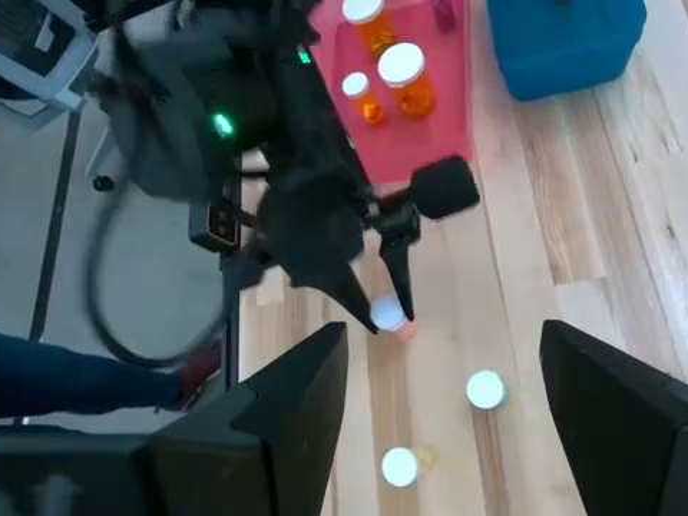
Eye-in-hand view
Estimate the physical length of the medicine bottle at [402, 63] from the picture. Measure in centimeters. 7.7
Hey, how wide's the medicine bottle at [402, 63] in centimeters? 3.7
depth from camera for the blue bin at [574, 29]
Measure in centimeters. 47.8
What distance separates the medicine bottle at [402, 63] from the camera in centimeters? 44.7
